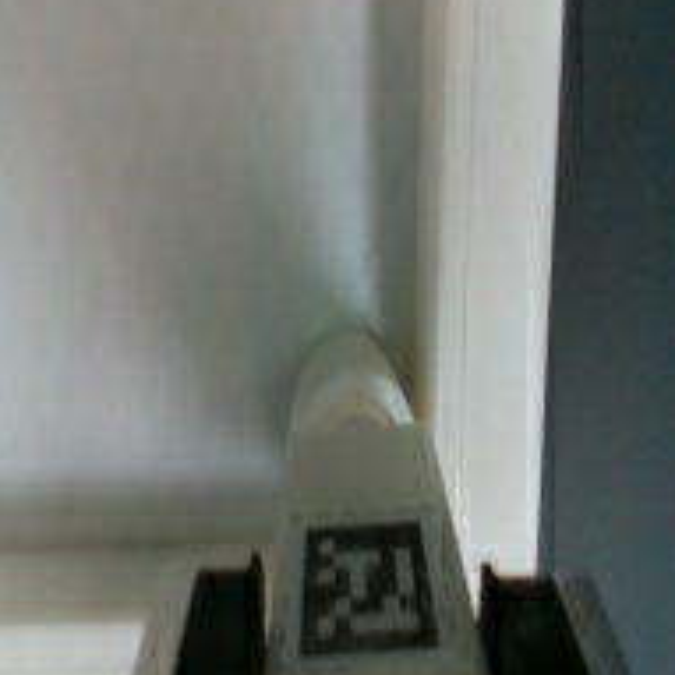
**What's the depth of the spot at pixel (x=344, y=44) in this frame?**
Approx. 14.5cm.

**What's the depth of the spot at pixel (x=581, y=189) in this frame?**
Approx. 15.8cm.

**What's the depth of the spot at pixel (x=12, y=128) in this frame?**
Approx. 14.2cm.

**What's the depth of the spot at pixel (x=249, y=118) in this frame?**
Approx. 14.6cm.

**What's the depth of the spot at pixel (x=86, y=602) in this frame?**
Approx. 13.9cm.

